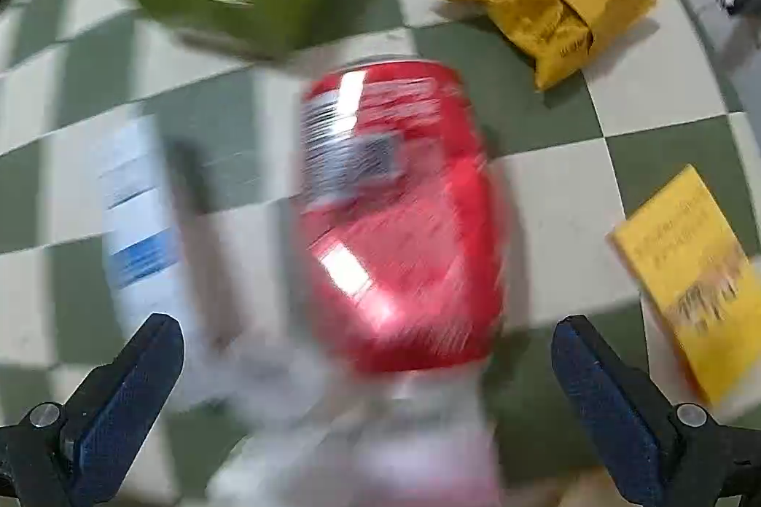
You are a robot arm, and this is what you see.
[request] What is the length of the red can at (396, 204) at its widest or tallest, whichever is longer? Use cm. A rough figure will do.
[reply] 10 cm.
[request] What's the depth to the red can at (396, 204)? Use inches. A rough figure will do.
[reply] 6 in.
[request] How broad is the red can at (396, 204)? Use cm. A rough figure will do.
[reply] 7 cm.
